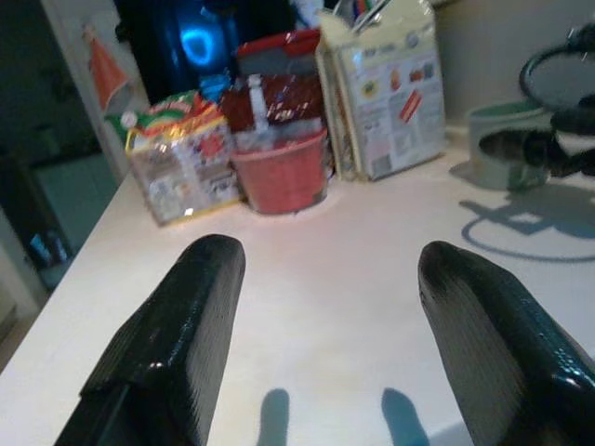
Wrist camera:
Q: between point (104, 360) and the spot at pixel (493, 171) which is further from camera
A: It would be the spot at pixel (493, 171).
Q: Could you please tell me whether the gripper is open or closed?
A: It is open.
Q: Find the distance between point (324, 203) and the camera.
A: The depth is 49.6 cm.
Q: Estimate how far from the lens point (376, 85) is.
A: The depth is 48.5 cm.
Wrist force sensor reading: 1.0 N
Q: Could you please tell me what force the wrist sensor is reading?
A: The wrist force sensor is reading 1.0 N.
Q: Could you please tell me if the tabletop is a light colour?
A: Yes, the tabletop is a light colour.
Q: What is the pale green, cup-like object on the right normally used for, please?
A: Holding drinks.
